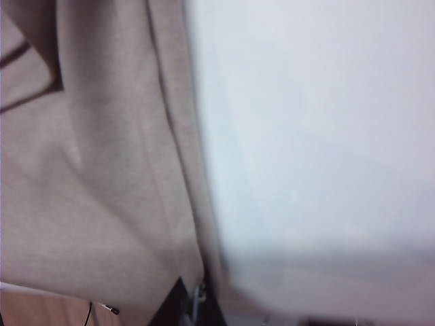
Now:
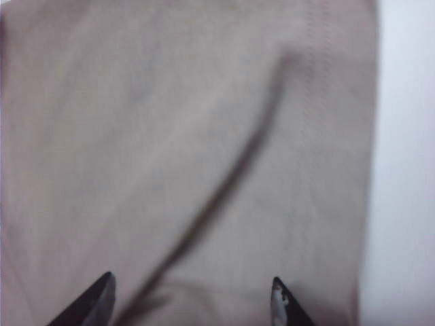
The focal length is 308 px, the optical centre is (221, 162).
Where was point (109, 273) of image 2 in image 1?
on the gripper
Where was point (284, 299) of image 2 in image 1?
on the gripper
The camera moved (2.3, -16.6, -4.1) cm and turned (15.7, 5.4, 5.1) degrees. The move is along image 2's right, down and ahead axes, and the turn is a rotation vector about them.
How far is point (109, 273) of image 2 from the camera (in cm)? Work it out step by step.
Same point in image 1: it moves with the camera, so can't triangulate
Depth ≈ 9.2 cm
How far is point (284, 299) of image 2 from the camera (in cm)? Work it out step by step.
Same point in image 1: it moves with the camera, so can't triangulate
Depth ≈ 8.7 cm
